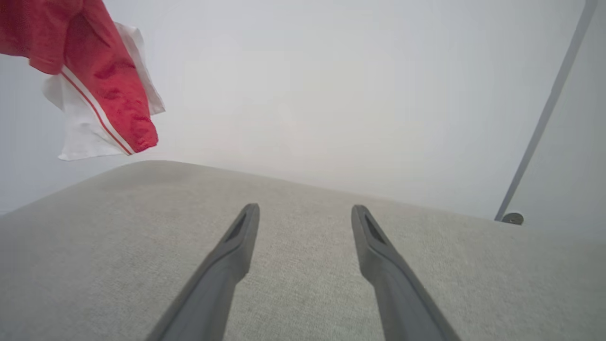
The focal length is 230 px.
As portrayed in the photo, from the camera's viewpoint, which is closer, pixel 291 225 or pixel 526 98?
pixel 291 225

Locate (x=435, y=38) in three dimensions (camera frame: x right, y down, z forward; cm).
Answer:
(25.1, -28.7, 43.3)

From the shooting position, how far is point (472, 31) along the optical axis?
408 millimetres

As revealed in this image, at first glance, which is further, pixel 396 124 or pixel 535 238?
pixel 396 124

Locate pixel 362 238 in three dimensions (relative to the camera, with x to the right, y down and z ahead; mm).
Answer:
(22, 19, 88)

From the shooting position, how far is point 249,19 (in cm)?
55.1

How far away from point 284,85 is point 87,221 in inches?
19.18

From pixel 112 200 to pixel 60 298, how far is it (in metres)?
0.208

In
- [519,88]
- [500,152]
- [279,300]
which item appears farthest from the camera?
[500,152]

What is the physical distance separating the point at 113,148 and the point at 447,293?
0.487 meters

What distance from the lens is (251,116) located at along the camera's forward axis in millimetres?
668

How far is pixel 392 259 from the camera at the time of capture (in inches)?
2.93

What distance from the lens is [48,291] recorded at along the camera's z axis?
23.5 centimetres

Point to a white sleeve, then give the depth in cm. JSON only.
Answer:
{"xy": [78, 135], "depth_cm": 33.6}

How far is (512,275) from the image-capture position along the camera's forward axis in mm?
243

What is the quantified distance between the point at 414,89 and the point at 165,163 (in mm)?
608

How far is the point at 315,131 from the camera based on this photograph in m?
0.613

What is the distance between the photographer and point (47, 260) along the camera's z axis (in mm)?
274
